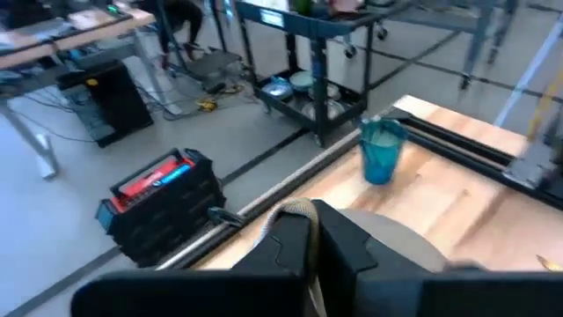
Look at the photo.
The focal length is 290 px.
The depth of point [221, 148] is 2.02 metres.
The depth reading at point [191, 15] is 2.98 metres.
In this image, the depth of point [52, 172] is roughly 2.02 metres.
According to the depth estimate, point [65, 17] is 1.99 metres from the camera.
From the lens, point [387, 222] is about 0.53 metres away.
